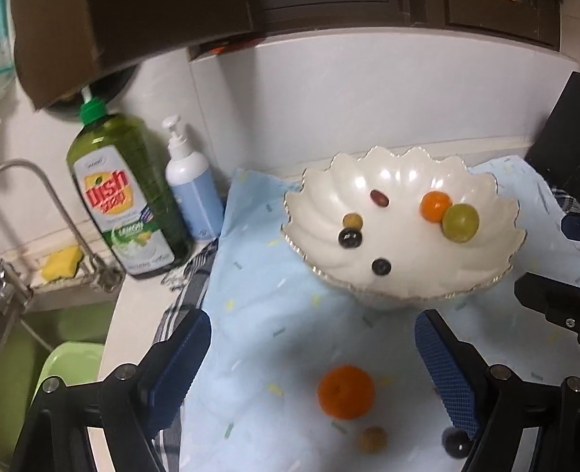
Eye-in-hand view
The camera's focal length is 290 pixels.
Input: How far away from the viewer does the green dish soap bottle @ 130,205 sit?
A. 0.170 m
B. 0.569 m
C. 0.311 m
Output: C. 0.311 m
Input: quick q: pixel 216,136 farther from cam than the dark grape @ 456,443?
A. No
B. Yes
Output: B. Yes
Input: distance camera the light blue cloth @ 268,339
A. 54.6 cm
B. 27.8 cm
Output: B. 27.8 cm
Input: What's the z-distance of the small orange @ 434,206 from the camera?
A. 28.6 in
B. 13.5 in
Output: B. 13.5 in
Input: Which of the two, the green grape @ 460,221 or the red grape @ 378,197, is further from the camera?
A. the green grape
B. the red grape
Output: B. the red grape
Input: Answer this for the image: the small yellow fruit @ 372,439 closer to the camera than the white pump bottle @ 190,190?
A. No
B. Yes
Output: B. Yes
